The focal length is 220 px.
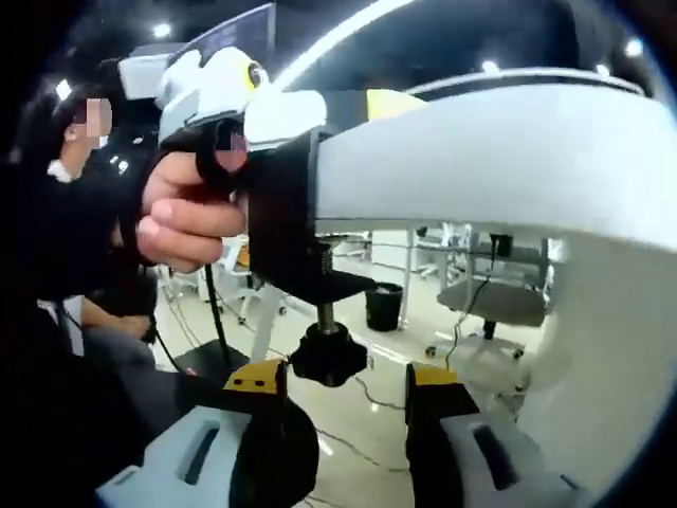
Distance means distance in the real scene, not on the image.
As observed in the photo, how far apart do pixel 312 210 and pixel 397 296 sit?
1.388 metres

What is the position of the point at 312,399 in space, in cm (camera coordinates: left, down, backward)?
(14.7, 60.3, -79.0)

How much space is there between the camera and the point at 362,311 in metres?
1.711

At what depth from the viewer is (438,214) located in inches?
1.51

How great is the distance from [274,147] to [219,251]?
0.243 ft

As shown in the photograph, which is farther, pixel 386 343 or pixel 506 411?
pixel 386 343

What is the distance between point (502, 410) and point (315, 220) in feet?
3.414

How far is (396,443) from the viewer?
55.6 cm

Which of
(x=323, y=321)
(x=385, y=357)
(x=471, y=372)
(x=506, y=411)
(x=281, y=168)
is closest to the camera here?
(x=281, y=168)

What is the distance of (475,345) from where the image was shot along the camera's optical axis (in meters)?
1.012

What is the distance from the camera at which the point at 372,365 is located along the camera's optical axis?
3.383 ft

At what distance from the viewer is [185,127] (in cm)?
8.5

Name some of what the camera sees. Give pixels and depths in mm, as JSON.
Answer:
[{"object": "table", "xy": [487, 159], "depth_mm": 29}]

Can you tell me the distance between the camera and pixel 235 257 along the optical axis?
1.319 meters

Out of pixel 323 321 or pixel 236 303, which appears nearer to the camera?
pixel 323 321

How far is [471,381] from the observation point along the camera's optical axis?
788mm

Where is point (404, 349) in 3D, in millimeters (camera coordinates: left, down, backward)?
(-322, 537, -1165)

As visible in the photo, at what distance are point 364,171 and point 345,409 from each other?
0.936m
